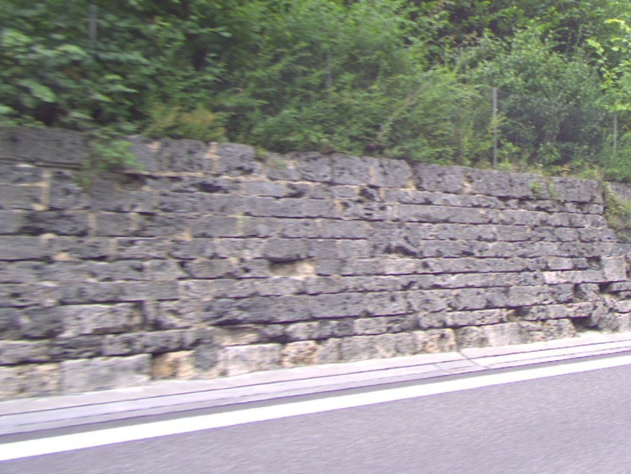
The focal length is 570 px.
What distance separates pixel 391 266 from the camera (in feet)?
21.7

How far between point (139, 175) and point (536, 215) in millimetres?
5193

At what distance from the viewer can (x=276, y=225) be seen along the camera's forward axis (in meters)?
6.21

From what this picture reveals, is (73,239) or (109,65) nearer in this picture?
(73,239)

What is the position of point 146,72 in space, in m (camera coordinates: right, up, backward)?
(-1.68, 1.60, -6.09)

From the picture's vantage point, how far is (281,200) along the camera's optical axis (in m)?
6.24

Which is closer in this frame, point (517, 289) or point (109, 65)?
point (109, 65)

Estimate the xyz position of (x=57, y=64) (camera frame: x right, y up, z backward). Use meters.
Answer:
(-2.45, 1.59, -5.92)

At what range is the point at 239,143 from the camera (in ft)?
22.1

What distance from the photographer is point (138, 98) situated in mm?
6203

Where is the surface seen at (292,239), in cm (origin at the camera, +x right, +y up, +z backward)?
(-23, -3, -626)

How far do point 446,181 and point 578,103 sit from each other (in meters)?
3.77

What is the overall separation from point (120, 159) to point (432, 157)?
3.93 m

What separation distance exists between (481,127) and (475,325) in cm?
288

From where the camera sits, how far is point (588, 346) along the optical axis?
6969 millimetres

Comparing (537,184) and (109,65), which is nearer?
(109,65)

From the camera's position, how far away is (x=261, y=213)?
617 cm

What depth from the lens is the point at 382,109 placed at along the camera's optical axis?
23.0ft

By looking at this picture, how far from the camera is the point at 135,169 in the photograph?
575 centimetres

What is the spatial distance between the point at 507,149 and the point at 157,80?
16.0 ft

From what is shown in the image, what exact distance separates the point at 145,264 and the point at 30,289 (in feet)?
3.00

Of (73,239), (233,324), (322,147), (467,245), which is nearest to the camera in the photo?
(73,239)

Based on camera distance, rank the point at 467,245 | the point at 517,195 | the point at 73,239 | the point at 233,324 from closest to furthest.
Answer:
the point at 73,239 → the point at 233,324 → the point at 467,245 → the point at 517,195
